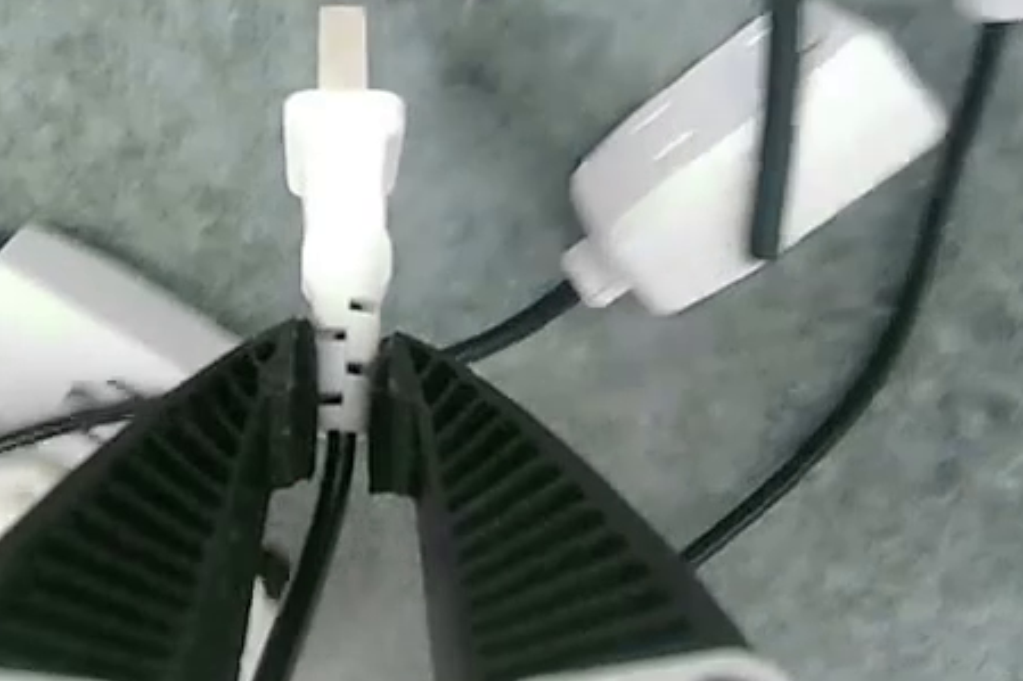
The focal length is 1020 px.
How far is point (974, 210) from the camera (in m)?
0.179
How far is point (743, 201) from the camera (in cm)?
14.9
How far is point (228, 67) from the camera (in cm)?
17.0
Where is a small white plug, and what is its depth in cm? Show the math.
Pixel: (340, 124)
Endpoints: (345, 7), (345, 429)
Size in pixels = 429 - 7 = 422 px
Physical size ≈ 5.4 cm
Depth = focal length * physical size / size in pixels = 1020 * 5.4 / 422 = 13.1 cm
